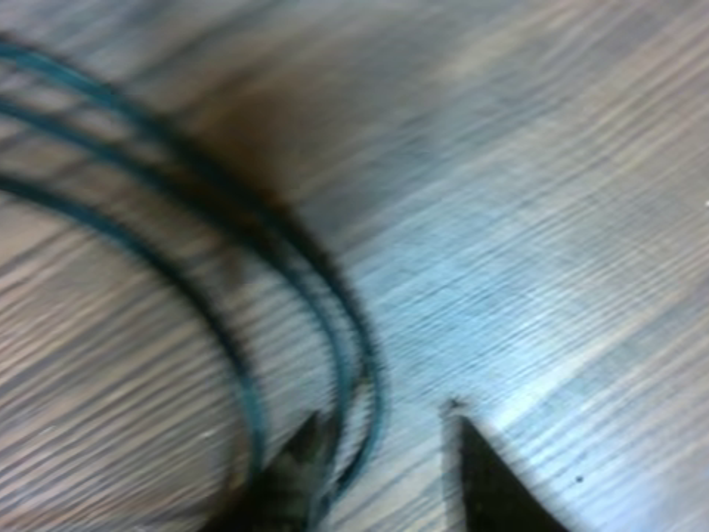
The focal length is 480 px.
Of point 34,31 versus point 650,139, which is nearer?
point 34,31

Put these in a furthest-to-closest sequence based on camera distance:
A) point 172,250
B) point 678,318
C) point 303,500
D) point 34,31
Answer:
point 678,318
point 172,250
point 34,31
point 303,500

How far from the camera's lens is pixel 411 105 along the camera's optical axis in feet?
0.35

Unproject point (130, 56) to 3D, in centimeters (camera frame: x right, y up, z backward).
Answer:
(-4.4, 4.1, -9.9)

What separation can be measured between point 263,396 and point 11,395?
62mm

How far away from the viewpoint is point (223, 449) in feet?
0.47

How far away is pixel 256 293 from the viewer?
12.4 centimetres

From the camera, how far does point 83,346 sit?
0.409 feet

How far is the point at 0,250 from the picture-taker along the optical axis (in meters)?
0.11

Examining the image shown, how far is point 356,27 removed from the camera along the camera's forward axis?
100 mm

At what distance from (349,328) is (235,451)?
5.2cm

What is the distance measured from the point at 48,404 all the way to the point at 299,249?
78mm

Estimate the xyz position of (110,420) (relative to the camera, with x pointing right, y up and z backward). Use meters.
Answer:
(-0.066, -0.042, -0.135)

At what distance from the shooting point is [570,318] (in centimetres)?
13.9

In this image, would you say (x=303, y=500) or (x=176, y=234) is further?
(x=176, y=234)

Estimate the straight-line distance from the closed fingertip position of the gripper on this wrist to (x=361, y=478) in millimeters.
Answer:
71

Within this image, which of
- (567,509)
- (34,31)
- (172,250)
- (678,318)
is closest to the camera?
(34,31)

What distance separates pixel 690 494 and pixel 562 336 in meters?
0.11

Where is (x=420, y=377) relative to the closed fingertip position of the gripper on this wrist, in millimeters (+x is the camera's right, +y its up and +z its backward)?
(12, 1, -47)

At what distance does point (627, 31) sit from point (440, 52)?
4.5cm

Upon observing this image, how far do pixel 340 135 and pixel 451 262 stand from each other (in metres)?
0.04

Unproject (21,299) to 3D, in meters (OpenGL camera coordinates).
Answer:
(-0.077, -0.008, -0.118)

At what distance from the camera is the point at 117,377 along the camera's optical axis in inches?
5.09

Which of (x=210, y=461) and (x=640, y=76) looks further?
(x=210, y=461)

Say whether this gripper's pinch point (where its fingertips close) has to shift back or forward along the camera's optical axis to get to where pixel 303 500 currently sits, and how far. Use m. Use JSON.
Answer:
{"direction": "back", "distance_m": 0.028}

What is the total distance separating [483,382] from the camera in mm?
145

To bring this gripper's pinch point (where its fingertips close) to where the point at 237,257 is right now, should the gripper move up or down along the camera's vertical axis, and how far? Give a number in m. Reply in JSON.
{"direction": "up", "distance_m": 0.036}
